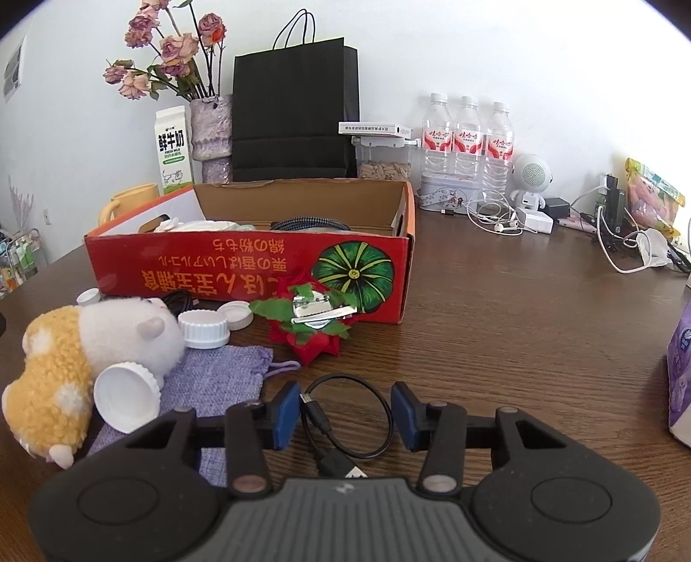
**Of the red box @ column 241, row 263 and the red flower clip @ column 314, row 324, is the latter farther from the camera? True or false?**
False

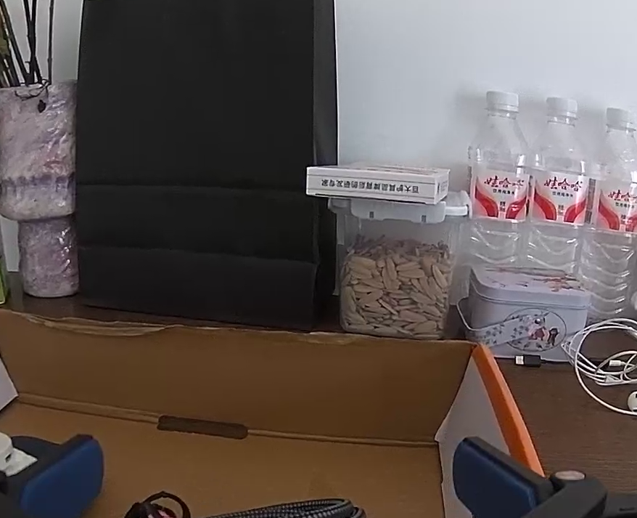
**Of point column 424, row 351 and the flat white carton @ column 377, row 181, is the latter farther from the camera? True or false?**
True

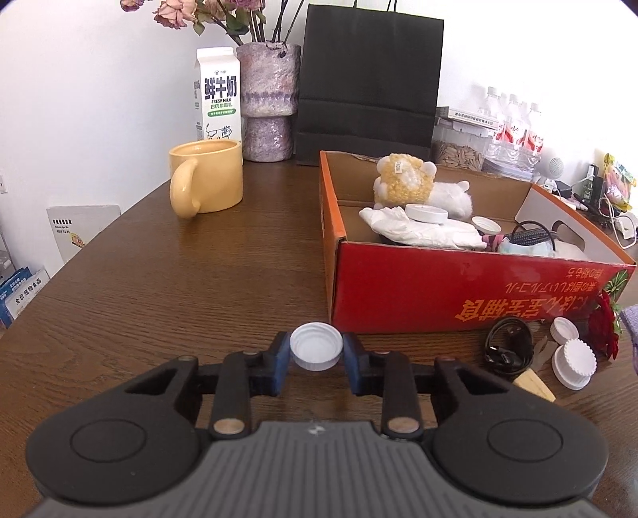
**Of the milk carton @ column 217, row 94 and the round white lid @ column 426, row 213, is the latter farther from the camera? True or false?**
False

